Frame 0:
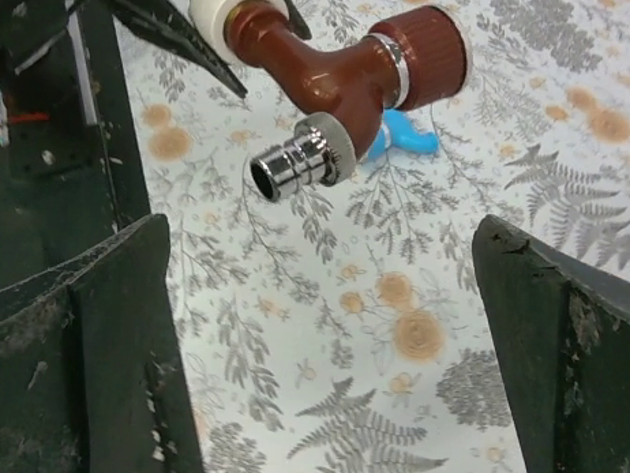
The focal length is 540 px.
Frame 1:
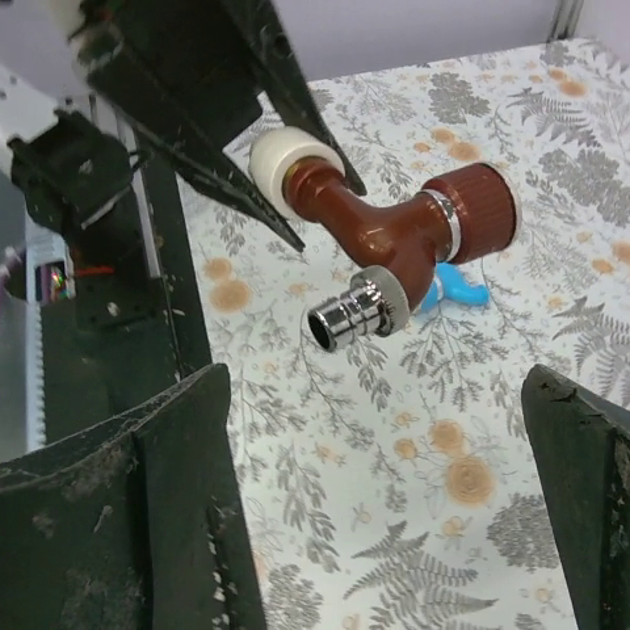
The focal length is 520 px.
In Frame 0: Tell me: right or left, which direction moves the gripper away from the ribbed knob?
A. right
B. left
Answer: B
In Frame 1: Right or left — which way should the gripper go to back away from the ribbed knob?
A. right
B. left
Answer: B
